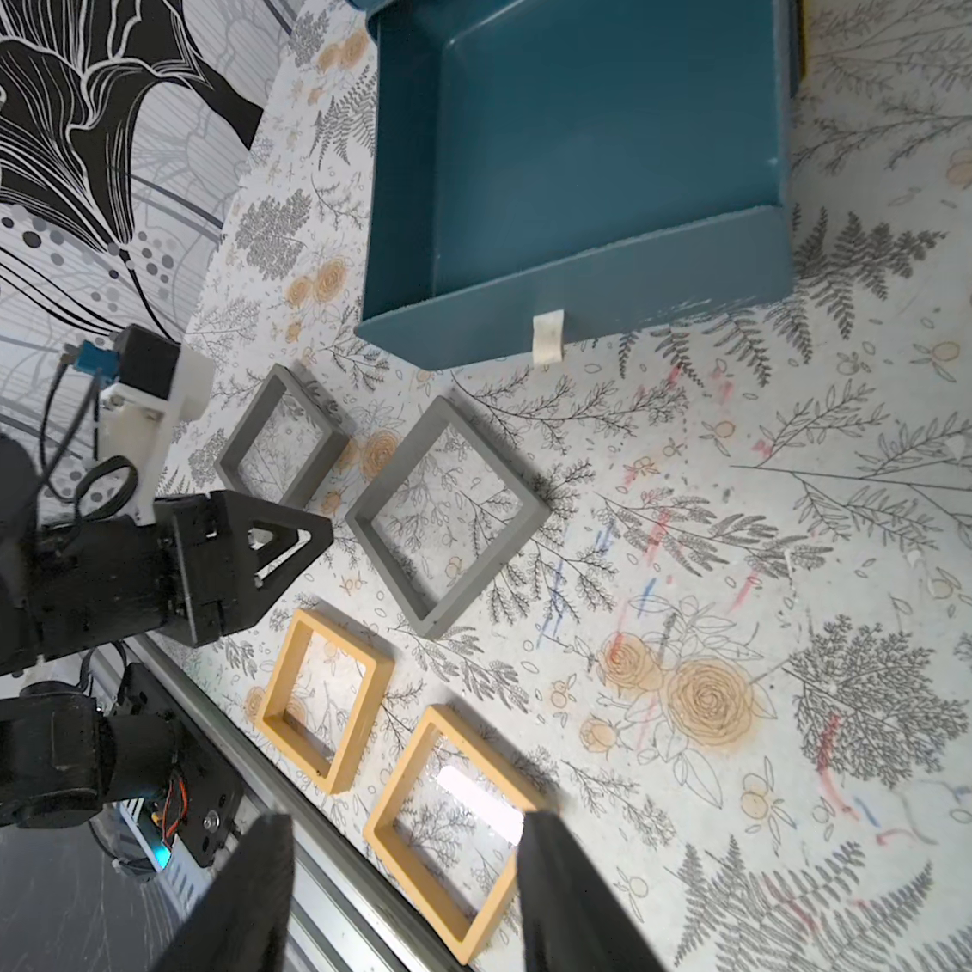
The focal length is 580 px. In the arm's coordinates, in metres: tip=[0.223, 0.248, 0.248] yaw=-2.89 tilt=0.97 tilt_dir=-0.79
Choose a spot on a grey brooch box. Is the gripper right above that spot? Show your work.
Grey brooch box: at (438, 614)
Spot straight below the gripper: (701, 767)
Error right in the image ≈ -0.137 m
Error up in the image ≈ 0.079 m
Image right, in the arm's axes = (cos(yaw), sin(yaw)) = (cos(-2.89), sin(-2.89)) = (-0.969, -0.249)
Image up, in the arm's axes = (-sin(yaw), cos(yaw)) = (0.249, -0.969)
Move = error right * image right + error up * image up = -0.137 * (-0.969, -0.249) + 0.079 * (0.249, -0.969) = (0.152, -0.042) m
Goal = tip + move = (0.223, 0.248) + (0.152, -0.042) = (0.375, 0.206) m
Length of the move = sqrt(0.152^2 + (-0.042)^2) = 0.158 m
Lined up (within 0.02 m)? 0.158 >= 0.02, so no
